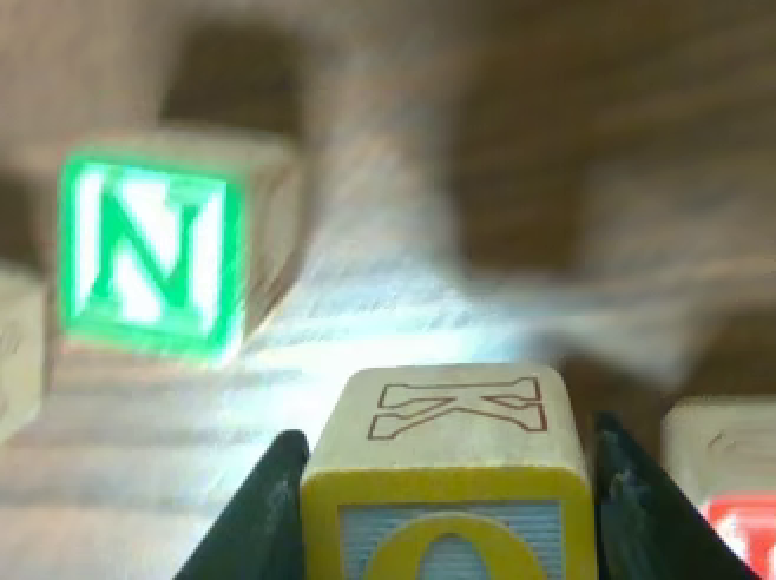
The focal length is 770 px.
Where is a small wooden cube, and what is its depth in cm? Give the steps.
Pixel: (446, 484)
Edges: (303, 501), (590, 501)
Apparent size = 590 - 303 = 287 px
Physical size ≈ 2.9 cm
Depth = focal length · physical size / apparent size = 770 · 2.9 / 287 = 7.8 cm
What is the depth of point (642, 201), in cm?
13.8
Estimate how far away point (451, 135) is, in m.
0.139
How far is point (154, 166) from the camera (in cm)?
11.6
